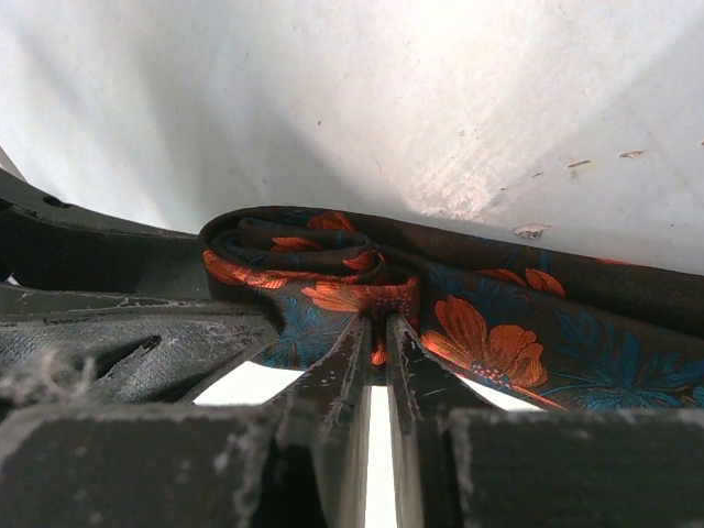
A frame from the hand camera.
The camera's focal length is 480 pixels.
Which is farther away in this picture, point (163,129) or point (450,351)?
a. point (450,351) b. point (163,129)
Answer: b.
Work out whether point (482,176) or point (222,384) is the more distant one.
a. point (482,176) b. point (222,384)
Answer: b.
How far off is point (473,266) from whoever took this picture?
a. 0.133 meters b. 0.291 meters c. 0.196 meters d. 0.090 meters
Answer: a.
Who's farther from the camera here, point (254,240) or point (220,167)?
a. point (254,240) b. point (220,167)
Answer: b.
